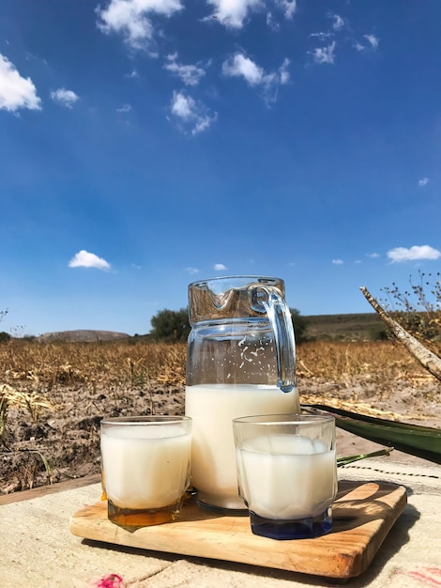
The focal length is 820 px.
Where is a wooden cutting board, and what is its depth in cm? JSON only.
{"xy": [244, 547], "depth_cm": 67.0}
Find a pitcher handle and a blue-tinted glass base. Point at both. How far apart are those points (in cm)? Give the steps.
Pitcher handle: at (280, 333), depth ≈ 74.0 cm
Blue-tinted glass base: at (292, 526), depth ≈ 67.9 cm
Difference in the image plane ≈ 15.7 cm
Depth difference = 74.0 - 67.9 = 6.1 cm
Distance = √(difference in the image plane² + depth difference²) = √(15.7² + 6.1²) = 16.8 cm
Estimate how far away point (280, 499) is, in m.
0.677
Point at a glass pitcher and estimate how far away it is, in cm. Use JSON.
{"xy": [234, 374], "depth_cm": 78.3}
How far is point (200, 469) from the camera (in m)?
0.774
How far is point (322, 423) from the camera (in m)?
0.697
